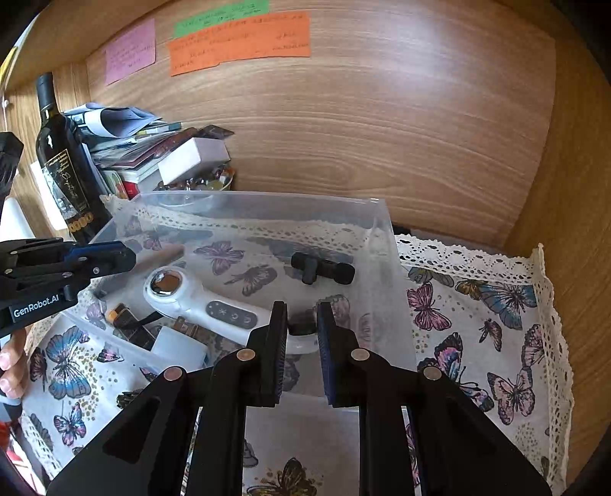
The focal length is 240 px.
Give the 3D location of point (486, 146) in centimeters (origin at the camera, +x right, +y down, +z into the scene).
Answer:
(22.5, -12.8, 19.5)

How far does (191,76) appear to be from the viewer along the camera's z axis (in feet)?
0.762

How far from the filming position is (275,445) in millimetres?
115

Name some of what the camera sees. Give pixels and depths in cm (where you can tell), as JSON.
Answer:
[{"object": "white charger block", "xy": [180, 347], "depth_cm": 13.2}, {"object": "dark wine bottle", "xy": [65, 164]}, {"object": "clear plastic bin", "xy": [382, 206]}]

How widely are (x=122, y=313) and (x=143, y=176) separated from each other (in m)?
0.179

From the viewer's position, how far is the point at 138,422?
41 mm

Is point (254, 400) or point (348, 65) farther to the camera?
point (348, 65)

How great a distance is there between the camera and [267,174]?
1.038 ft

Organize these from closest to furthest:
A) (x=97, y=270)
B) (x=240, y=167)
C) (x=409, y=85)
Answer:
(x=97, y=270) → (x=409, y=85) → (x=240, y=167)

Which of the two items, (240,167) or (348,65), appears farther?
(240,167)

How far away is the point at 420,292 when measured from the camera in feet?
0.671

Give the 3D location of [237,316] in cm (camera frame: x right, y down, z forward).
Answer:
(-4.6, 4.6, 16.6)

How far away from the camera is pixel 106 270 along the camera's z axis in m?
0.126

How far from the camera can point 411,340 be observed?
97mm

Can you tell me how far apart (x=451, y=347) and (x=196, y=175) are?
33.6cm

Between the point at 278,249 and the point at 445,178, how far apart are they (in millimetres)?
225

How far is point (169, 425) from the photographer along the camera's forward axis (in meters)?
0.043
